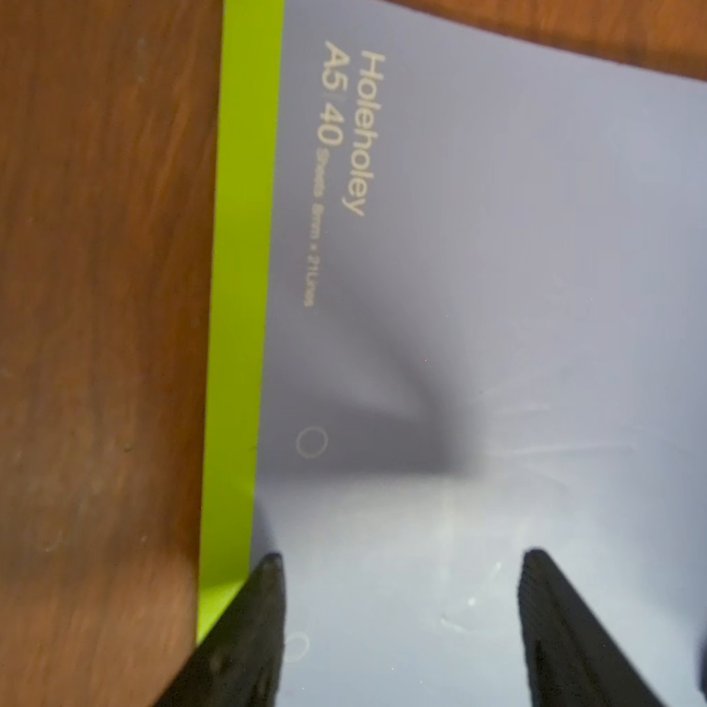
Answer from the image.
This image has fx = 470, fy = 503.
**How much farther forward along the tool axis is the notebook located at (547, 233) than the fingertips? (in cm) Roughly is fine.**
Around 4 centimeters forward.

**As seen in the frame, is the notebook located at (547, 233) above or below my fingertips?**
The notebook located at (547, 233) appears above the fingertips in the frame.

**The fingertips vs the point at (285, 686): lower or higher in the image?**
In the image, the fingertips appear higher than the point at (285, 686).

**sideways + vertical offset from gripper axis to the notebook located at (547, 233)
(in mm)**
Shift 32 millimeters to the right and 51 millimeters up.

